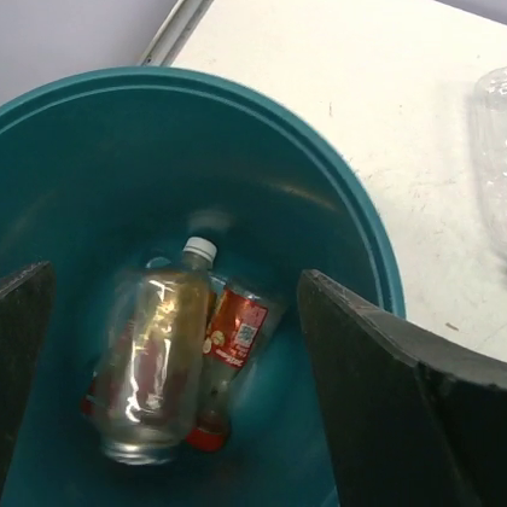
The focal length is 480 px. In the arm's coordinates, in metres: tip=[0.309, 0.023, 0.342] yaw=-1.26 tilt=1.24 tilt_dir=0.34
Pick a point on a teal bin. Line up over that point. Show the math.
Teal bin: at (91, 175)
Going straight down, the gripper lands at: (212, 353)
Gap right in the image ≈ -0.076 m
Gap up in the image ≈ 0.106 m
Image right, in the arm's axes = (cos(yaw), sin(yaw)) = (cos(-1.26), sin(-1.26)) = (0.306, -0.952)
Image up, in the arm's axes = (-sin(yaw), cos(yaw)) = (0.952, 0.306)
Move = gap right × image right + gap up × image up = -0.076 × (0.306, -0.952) + 0.106 × (0.952, 0.306) = (0.078, 0.105) m
New position = tip + move = (0.309, 0.023) + (0.078, 0.105) = (0.387, 0.128) m
Distance to move = √(0.078² + 0.105²) = 0.131 m
Lined up already (within 0.02 m)? 0.131 ≥ 0.02, so no
